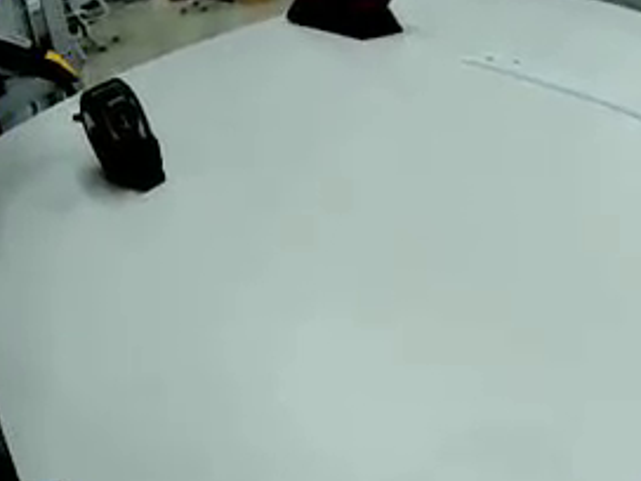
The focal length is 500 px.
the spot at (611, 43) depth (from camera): 56 centimetres
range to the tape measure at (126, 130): 39 centimetres
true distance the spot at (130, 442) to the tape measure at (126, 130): 27 centimetres
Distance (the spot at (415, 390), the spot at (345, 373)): 4 centimetres
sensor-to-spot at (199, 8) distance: 409 centimetres
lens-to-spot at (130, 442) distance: 22 centimetres
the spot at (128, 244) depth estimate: 35 centimetres
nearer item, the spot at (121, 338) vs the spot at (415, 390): The spot at (415, 390)
